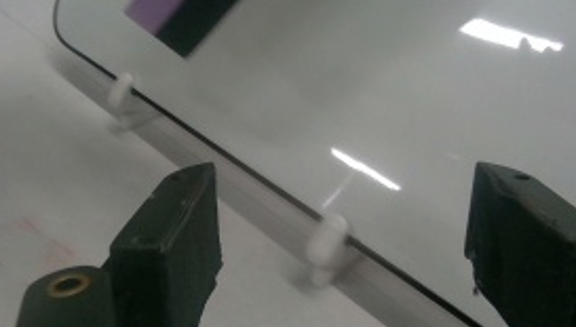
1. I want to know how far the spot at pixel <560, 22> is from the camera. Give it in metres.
0.161
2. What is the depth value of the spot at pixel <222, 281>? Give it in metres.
0.211
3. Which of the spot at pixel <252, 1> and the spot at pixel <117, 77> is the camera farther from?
spot at pixel <117, 77>
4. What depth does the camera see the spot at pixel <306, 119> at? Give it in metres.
0.213
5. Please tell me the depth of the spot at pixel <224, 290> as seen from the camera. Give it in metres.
0.208
